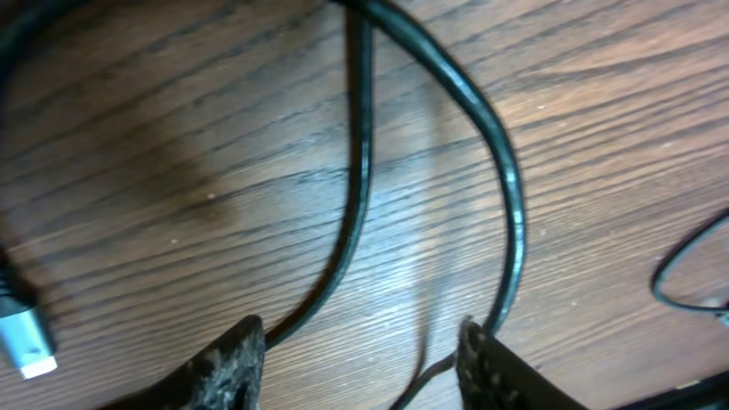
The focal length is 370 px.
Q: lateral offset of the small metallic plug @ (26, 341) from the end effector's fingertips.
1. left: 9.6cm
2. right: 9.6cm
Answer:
1
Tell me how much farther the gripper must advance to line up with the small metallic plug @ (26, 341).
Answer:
0.7cm
